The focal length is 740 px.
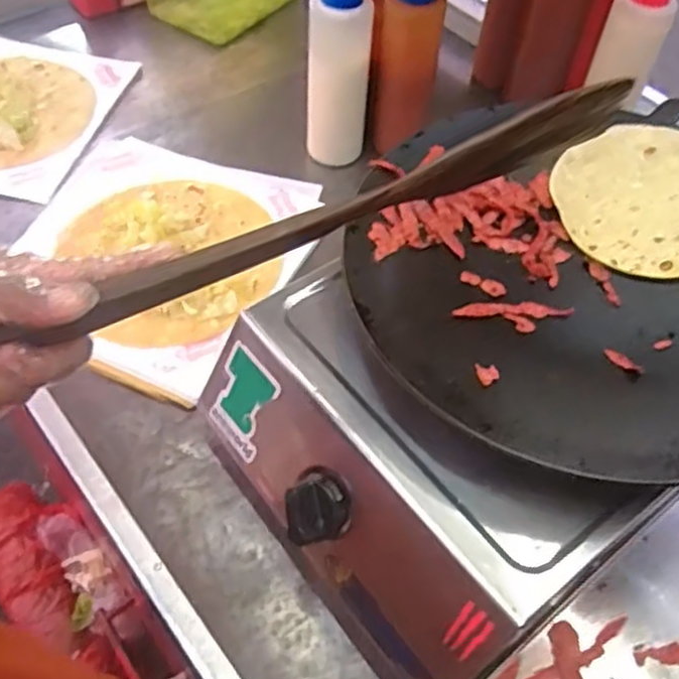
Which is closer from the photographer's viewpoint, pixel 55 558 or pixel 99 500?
pixel 99 500

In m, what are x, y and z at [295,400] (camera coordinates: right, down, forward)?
(-0.030, 0.041, 0.504)

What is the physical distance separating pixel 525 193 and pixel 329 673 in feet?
1.212

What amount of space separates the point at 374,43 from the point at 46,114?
37.9cm

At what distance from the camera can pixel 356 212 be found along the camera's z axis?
0.395 m

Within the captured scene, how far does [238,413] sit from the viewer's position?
0.539 metres

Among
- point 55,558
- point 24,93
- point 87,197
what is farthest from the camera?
point 55,558

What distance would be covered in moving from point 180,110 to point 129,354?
37.3 cm

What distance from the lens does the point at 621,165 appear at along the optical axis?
0.576 m

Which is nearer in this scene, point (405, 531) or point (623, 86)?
point (623, 86)

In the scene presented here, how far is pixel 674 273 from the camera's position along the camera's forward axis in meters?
0.519

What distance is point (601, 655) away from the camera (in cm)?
46.9

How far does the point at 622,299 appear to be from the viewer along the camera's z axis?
0.506m

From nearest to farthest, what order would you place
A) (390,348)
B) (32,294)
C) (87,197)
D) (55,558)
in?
(32,294) → (390,348) → (87,197) → (55,558)

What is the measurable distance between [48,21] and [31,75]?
0.381 ft

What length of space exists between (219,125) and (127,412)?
40.7cm

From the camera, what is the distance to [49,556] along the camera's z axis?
0.997 m

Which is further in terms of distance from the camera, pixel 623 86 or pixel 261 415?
pixel 261 415

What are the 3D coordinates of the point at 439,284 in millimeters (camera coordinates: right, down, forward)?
(68, -38, 503)

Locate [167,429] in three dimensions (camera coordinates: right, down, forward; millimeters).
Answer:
(-138, 71, 593)

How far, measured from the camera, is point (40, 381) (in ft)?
1.220

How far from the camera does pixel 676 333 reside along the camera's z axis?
0.487m

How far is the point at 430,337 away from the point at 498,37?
0.560 m
